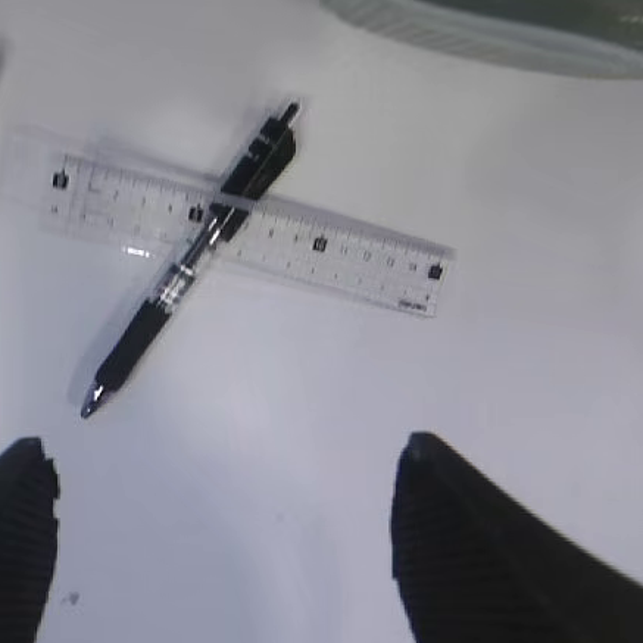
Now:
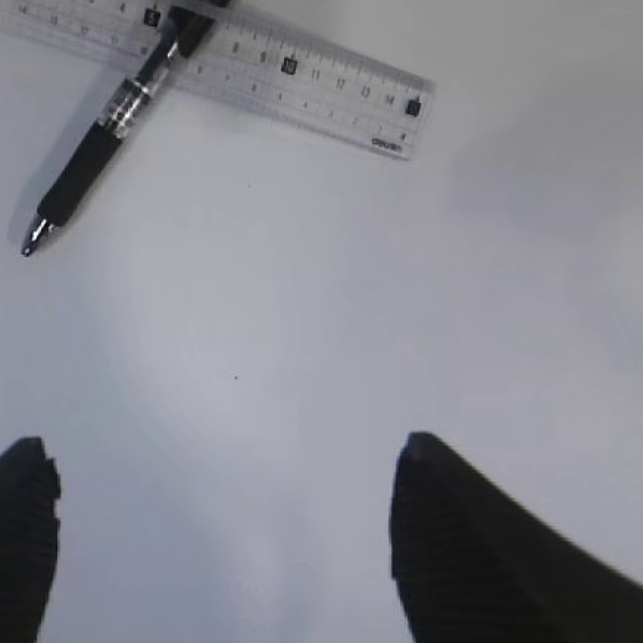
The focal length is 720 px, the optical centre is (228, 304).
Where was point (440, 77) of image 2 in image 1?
[458, 244]
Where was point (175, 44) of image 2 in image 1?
[217, 233]
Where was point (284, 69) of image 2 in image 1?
[316, 248]
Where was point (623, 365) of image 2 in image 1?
out of view
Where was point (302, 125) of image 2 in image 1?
[333, 294]
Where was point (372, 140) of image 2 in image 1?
[399, 302]
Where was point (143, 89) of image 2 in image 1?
[188, 271]
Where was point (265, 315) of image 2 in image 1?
[304, 463]
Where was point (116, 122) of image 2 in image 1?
[165, 301]
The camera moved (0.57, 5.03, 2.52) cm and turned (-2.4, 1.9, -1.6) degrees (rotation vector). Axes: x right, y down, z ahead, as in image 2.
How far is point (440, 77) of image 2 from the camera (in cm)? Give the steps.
Match in image 1: (458, 244)
Lens distortion: small
Corrected for the turn = (458, 244) rotated by (2.4, -1.9, 1.6) degrees = (435, 220)
Disparity in y = 220 − 77 = 143 px
Pixels from centre = 220 − 304 = -84 px
Depth = (focal length × move down − pixels from centre × move ahead) ÷ disparity = (720 × 5.03 − (-84) × 2.52) ÷ 143 = (3621.6 − (-211.68)) ÷ 143 = 3833.28 ÷ 143 = 26.8 cm
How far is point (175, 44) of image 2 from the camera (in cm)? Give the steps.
Match in image 1: (217, 233)
Lens distortion: small
Corrected for the turn = (217, 233) rotated by (2.4, -1.9, 1.6) degrees = (195, 202)
Disparity in y = 202 − 44 = 158 px
Pixels from centre = 202 − 304 = -102 px
Depth = (focal length × move down − pixels from centre × move ahead) ÷ disparity = (720 × 5.03 − (-102) × 2.52) ÷ 158 = (3621.6 − (-257.04)) ÷ 158 = 3878.64 ÷ 158 = 24.5 cm
